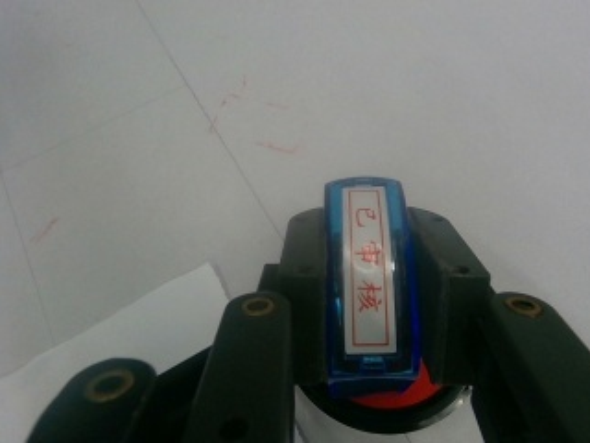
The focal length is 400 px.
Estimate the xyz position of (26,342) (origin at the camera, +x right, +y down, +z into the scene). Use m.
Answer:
(-0.098, 0.044, 0.154)

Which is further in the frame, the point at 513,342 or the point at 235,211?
the point at 235,211

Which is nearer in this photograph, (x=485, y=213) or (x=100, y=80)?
(x=485, y=213)

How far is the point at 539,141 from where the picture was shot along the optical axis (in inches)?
6.55

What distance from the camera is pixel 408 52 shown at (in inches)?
7.65

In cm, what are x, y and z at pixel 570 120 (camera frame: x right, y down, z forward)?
(12.4, -4.5, 16.9)

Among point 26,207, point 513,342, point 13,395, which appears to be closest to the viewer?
point 513,342

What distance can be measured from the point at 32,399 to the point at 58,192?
0.271 ft

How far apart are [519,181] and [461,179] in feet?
0.08

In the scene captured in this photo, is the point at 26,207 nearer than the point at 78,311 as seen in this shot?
No

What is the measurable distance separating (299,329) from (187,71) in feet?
0.54

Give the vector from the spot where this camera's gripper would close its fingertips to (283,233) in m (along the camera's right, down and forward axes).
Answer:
(-0.023, -0.004, 0.049)

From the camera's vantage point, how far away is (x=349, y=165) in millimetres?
171

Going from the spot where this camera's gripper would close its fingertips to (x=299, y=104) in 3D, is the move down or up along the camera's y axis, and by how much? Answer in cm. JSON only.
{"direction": "up", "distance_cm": 6.3}

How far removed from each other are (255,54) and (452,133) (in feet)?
0.34

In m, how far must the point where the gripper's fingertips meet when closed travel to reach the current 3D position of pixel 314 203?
0.06

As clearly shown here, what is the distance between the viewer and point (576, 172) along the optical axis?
158 millimetres

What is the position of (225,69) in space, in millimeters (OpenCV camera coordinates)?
(-34, -75, 201)

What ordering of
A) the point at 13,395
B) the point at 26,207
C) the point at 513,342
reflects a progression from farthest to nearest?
the point at 26,207, the point at 13,395, the point at 513,342

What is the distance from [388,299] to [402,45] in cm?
15.7

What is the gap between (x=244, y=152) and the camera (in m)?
0.18

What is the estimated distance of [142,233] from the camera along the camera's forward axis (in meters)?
0.17

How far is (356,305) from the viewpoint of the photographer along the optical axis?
87 mm

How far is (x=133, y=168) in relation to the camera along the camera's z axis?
7.15 inches

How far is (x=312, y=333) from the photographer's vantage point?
79 millimetres

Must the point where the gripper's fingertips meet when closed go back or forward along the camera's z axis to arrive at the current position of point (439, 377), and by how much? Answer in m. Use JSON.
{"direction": "back", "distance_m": 0.034}

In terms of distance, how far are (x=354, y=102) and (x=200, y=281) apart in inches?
4.14
